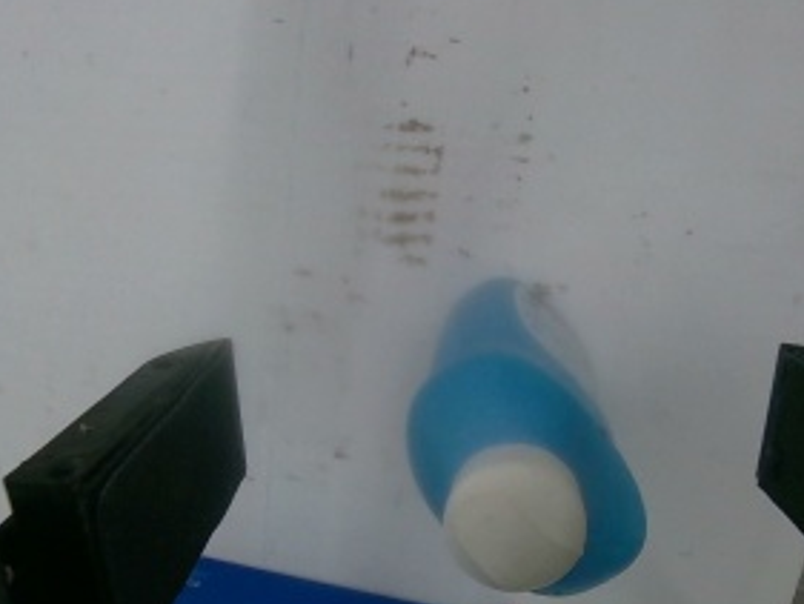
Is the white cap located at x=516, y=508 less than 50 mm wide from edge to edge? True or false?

true

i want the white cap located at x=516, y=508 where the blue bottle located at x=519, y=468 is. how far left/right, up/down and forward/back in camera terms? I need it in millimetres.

right by 1 mm, then up by 7 mm, then forward by 6 mm

